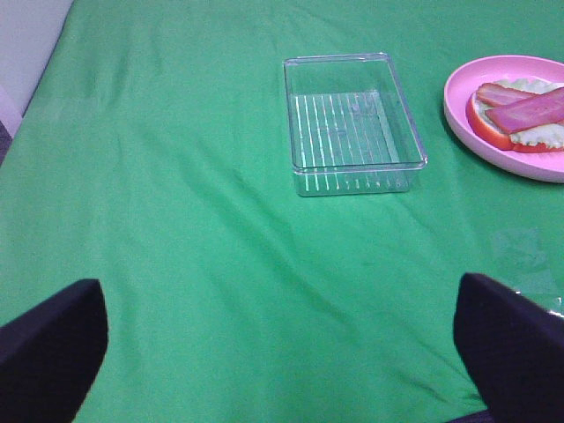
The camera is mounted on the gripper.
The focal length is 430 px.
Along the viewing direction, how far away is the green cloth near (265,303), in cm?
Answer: 38.4
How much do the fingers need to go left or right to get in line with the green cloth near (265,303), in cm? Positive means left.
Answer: +1.0
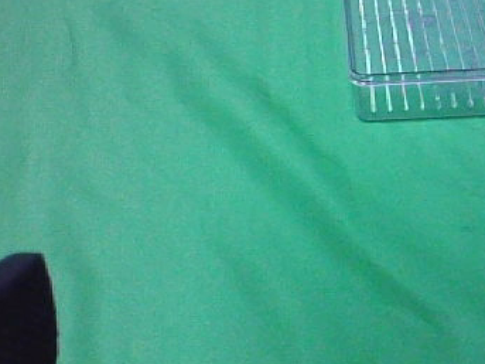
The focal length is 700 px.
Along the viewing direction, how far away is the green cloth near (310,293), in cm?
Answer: 38.4
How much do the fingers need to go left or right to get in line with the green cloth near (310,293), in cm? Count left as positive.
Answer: +1.0
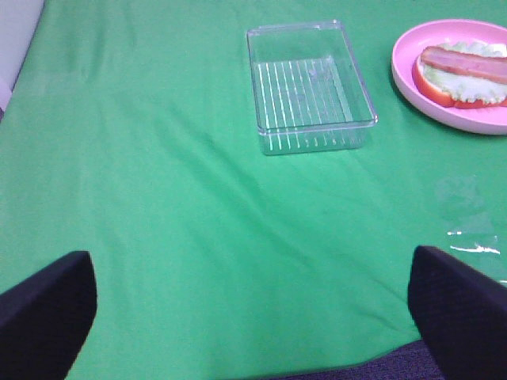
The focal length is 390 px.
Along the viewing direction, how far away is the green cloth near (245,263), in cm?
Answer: 38.5
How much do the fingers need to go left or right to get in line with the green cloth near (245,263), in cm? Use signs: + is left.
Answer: +0.3
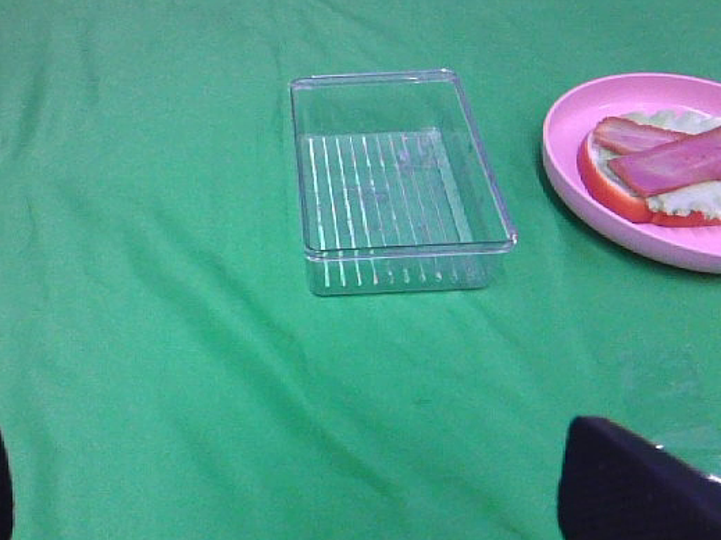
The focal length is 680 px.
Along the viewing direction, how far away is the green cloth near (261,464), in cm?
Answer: 38.4
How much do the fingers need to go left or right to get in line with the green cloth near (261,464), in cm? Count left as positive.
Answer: +1.0
